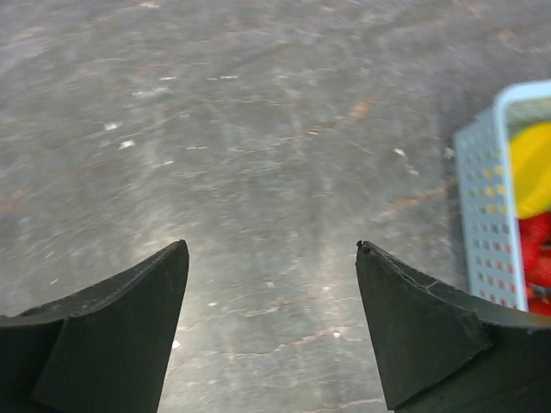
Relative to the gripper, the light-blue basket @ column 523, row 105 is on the right.
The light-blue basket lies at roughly 0.25m from the camera.
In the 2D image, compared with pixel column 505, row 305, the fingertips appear higher.
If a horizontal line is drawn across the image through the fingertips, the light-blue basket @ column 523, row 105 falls above it.
